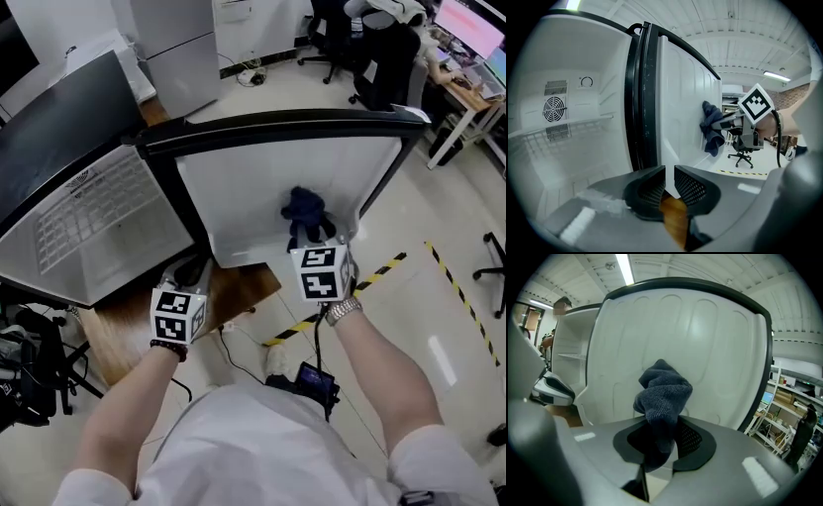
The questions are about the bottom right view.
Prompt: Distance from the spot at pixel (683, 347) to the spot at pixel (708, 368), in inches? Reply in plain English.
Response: Going straight from the spot at pixel (708, 368) to the spot at pixel (683, 347) covers 1.8 inches.

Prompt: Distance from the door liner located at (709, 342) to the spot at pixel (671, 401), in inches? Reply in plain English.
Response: Going straight from the spot at pixel (671, 401) to the door liner located at (709, 342) covers 3.7 inches.

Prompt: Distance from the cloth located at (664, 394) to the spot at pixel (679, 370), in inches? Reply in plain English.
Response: Going straight from the spot at pixel (679, 370) to the cloth located at (664, 394) covers 1.8 inches.

